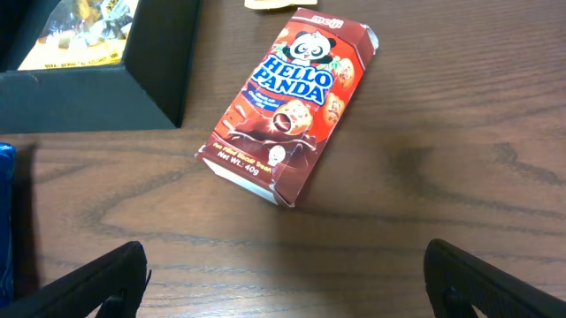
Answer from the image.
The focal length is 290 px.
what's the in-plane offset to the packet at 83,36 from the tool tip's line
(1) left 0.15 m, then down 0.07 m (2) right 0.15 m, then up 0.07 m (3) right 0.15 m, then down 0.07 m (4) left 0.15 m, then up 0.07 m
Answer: 4
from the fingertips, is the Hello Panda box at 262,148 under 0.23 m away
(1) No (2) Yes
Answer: 2
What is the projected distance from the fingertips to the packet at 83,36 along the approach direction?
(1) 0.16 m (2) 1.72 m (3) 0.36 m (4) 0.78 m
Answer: 1
